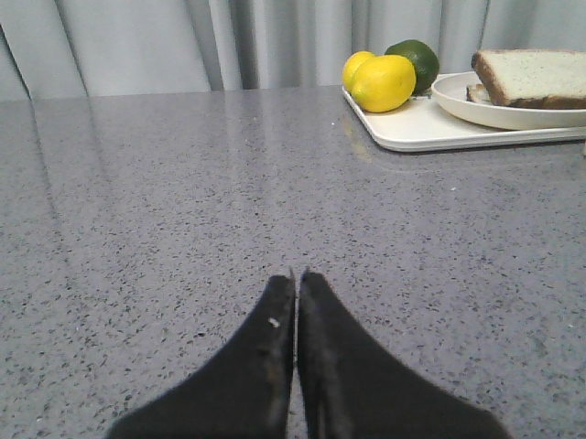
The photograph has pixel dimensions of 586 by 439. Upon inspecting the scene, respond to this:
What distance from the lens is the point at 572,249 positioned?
0.840 ft

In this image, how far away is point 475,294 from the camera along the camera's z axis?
0.226 meters

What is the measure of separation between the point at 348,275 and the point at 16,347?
16.7cm

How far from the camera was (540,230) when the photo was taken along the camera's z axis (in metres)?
0.275

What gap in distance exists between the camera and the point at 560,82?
0.427 metres

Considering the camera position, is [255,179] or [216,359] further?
[255,179]

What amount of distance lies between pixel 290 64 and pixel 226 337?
1.839 feet

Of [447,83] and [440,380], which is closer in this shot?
[440,380]

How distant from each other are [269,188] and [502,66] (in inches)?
10.97

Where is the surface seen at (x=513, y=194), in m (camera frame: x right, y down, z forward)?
(0.156, -0.003, 0.321)

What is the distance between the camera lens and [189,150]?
45.0cm

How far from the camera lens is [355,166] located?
1.268 ft

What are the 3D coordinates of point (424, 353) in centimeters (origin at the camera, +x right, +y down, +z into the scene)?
(5.6, 6.7, 19.5)

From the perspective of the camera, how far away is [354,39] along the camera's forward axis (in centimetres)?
67.4

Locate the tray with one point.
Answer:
(430,135)

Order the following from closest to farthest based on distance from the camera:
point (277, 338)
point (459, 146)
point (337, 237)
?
point (277, 338) → point (337, 237) → point (459, 146)

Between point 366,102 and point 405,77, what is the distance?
5.0cm

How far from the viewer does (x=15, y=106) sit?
25.99 inches
